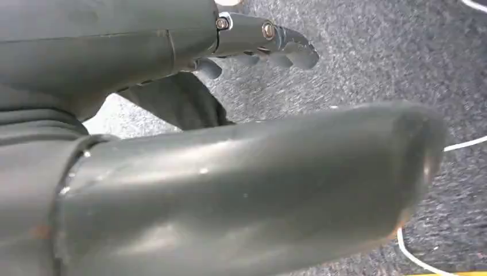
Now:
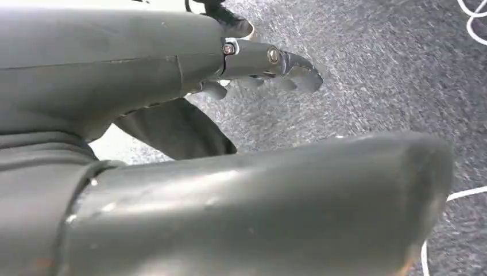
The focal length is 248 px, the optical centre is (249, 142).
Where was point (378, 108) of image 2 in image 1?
[365, 72]
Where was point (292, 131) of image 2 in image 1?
[280, 95]
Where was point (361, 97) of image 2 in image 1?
[350, 61]
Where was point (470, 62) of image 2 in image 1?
[456, 26]
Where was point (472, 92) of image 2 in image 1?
[456, 55]
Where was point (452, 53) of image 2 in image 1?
[440, 15]
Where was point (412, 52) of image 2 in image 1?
[402, 15]
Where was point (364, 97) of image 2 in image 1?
[353, 61]
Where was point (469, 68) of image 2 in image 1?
[455, 31]
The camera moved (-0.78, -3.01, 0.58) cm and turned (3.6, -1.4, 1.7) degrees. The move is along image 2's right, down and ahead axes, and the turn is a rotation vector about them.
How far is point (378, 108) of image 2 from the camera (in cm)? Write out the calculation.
Same point in image 1: (365, 72)
Lens distortion: small
Corrected for the turn = (365, 72) rotated by (-3.6, 1.4, -1.7) degrees = (369, 84)
Shift in y = 84 - 108 = -24 px
Pixels from centre = 84 - 142 = -58 px
Depth = (focal length × move down - pixels from centre × move ahead) / shift = (248 × (-3.01) - (-58) × 0.58) / (-24) = (-746.48 - (-33.64)) / (-24) = -712.84 / (-24) = 29.7 cm
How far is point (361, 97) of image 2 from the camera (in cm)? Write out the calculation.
Same point in image 1: (350, 61)
Lens distortion: small
Corrected for the turn = (350, 61) rotated by (-3.6, 1.4, -1.7) degrees = (353, 74)
Shift in y = 74 - 97 = -23 px
Pixels from centre = 74 - 142 = -68 px
Depth = (focal length × move down - pixels from centre × move ahead) / shift = (248 × (-3.01) - (-68) × 0.58) / (-23) = (-746.48 - (-39.44)) / (-23) = -707.04 / (-23) = 30.7 cm
